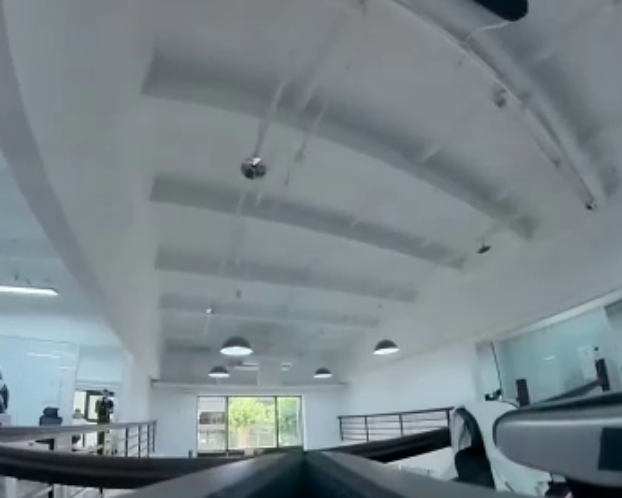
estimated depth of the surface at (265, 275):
4.73m
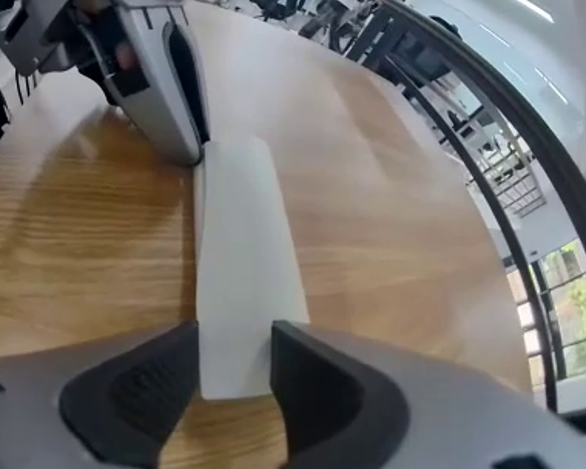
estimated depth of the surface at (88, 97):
0.13m
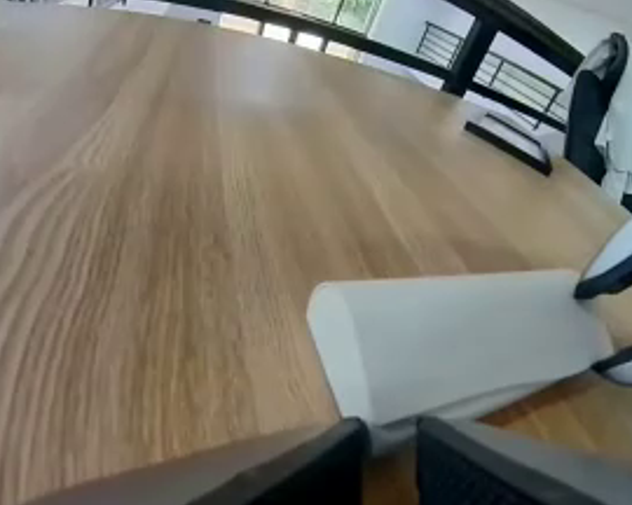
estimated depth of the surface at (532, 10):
4.10m
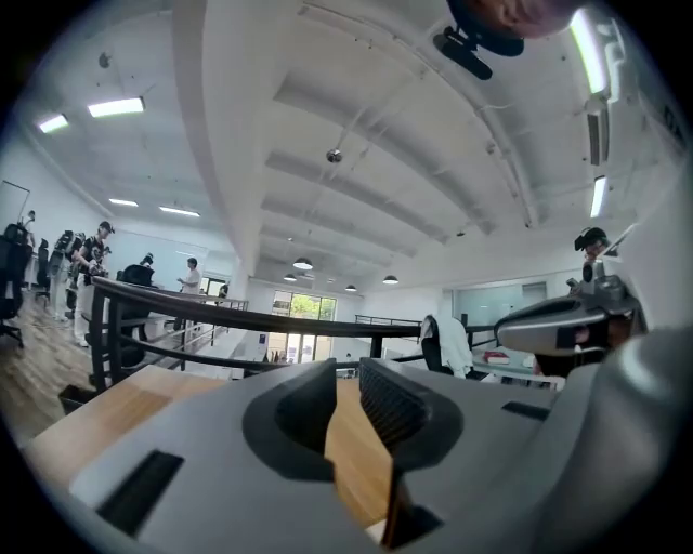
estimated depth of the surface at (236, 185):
1.82m
